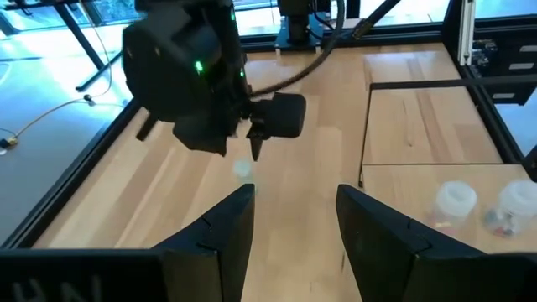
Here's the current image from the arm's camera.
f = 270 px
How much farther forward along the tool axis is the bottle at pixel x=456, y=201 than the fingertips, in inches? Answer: Roughly 5.5 in.
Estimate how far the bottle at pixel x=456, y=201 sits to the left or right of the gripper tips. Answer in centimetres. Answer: 17.3 cm to the right, approximately.
